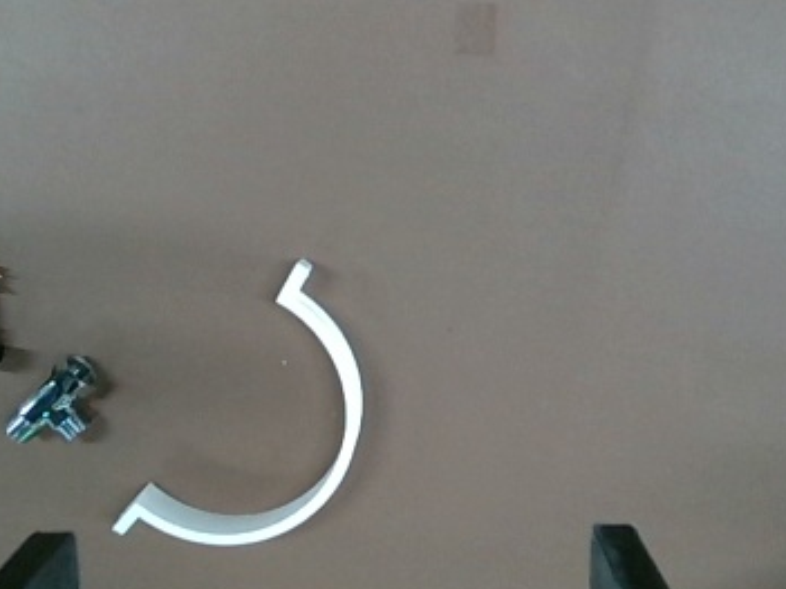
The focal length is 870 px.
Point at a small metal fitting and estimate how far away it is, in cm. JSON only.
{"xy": [59, 404], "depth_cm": 50.5}
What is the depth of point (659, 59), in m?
0.490
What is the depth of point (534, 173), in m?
0.498
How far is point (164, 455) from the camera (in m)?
0.521
